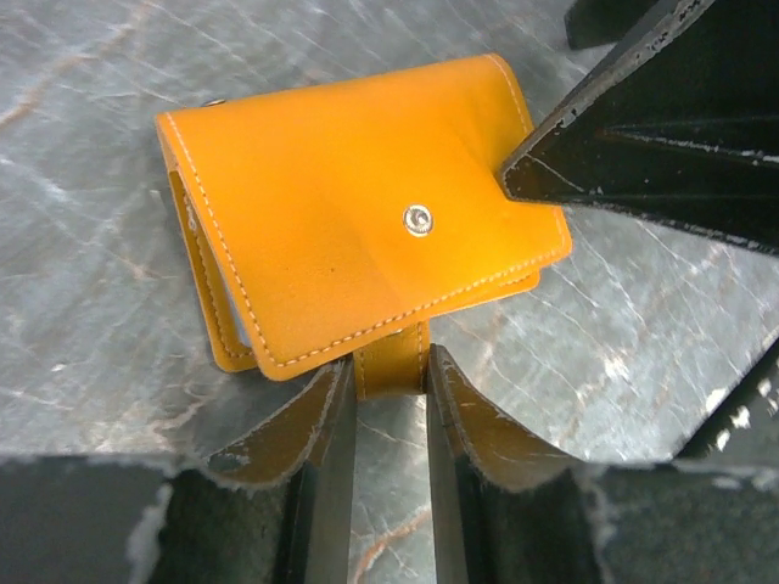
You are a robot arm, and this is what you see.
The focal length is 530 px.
true distance the metal snap stud @ (418, 213) to the small orange-tan leather card holder @ (357, 234) (m)	0.02
width of the small orange-tan leather card holder @ (357, 234) (m)	0.10
the metal snap stud @ (418, 213) depth value (m)	0.14
